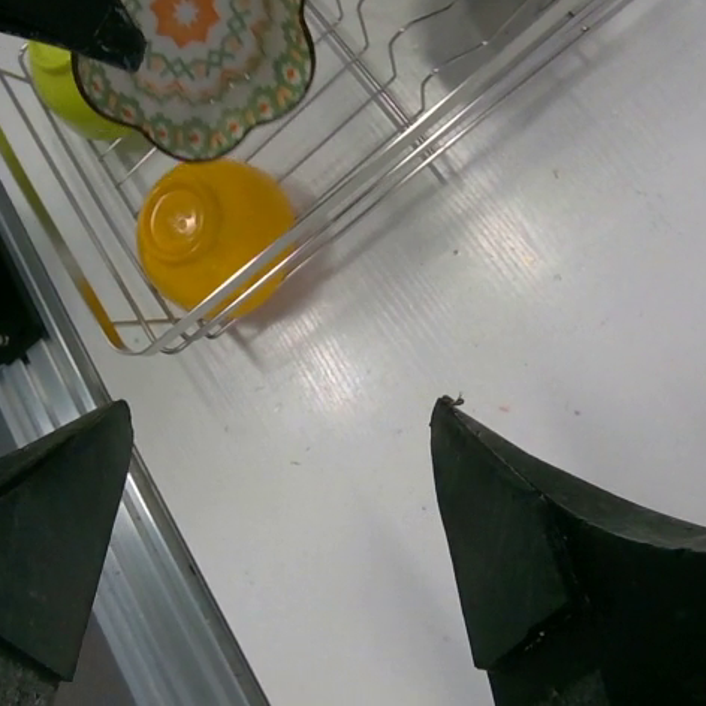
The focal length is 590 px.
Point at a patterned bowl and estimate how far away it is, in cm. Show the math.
Location: (229, 62)
Edge pixels: (75, 74), (311, 74)
Apparent span = 311 - 75 = 236 px
Real span ≈ 9.9 cm
Distance from the camera = focal length * real span / apparent span = 590 * 9.9 / 236 = 24.8 cm
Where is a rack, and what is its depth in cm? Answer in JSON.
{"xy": [418, 63], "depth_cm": 39.2}
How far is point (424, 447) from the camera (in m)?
0.38
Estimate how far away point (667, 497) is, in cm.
32.8
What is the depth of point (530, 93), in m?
0.36
